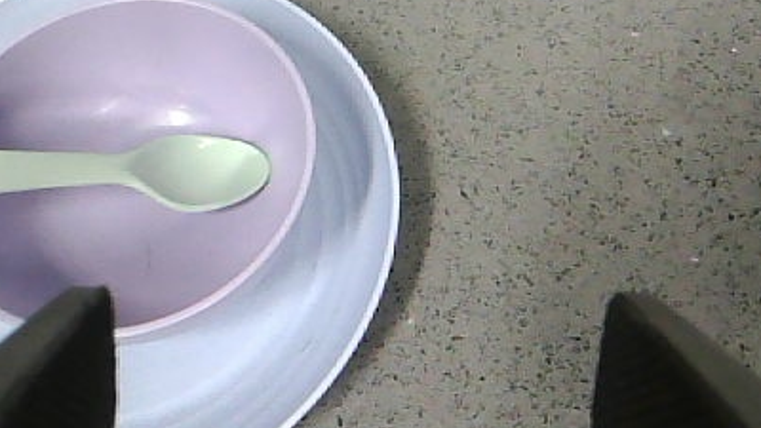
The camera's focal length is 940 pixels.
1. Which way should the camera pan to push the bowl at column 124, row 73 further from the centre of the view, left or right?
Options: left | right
right
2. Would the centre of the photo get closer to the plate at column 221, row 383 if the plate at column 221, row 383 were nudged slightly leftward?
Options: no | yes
no
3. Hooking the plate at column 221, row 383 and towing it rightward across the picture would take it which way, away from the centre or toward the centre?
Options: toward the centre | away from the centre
toward the centre
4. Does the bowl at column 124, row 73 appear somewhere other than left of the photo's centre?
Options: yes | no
no
